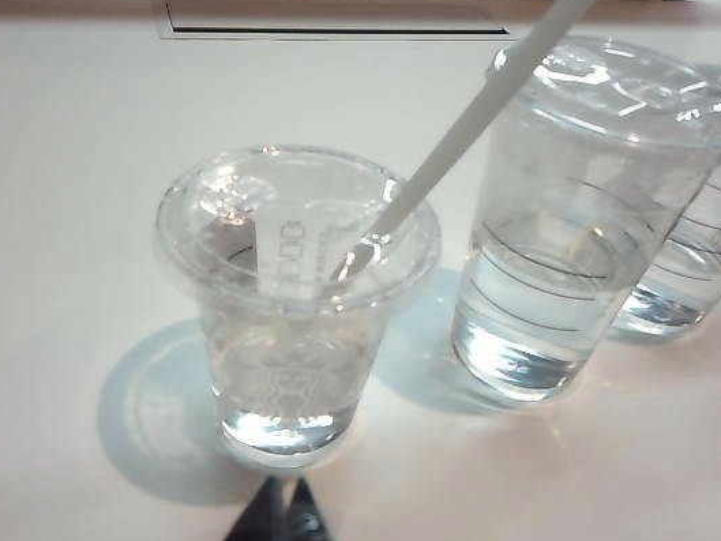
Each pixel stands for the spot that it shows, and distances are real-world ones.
- Euclidean distance the spot at (261, 236) to the spot at (57, 274): 17 cm
- straw pixel: (485, 116)
- tall cup position in the image: (581, 239)
